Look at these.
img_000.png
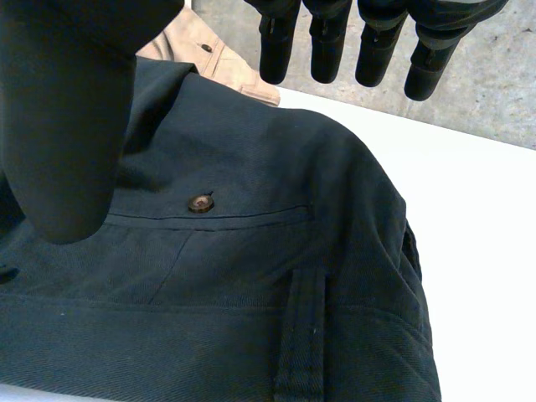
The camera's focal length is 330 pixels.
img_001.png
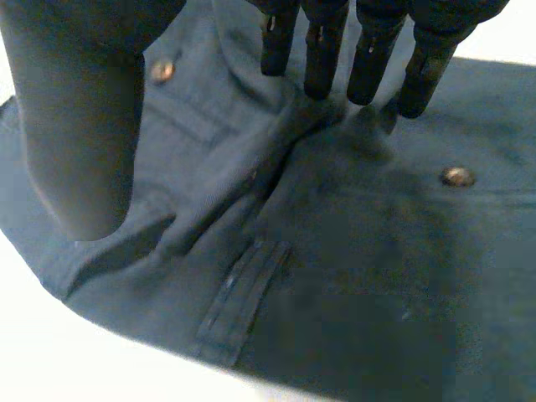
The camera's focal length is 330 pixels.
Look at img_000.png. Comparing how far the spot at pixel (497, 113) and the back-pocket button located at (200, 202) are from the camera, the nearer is the back-pocket button located at (200, 202).
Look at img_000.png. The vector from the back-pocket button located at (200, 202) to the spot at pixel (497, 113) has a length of 57.3 cm.
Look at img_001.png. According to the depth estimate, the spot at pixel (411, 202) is 15.5 cm from the camera.
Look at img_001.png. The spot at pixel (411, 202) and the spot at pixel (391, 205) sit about 0.9 cm from each other.
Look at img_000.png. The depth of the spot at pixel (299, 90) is 74.4 cm.
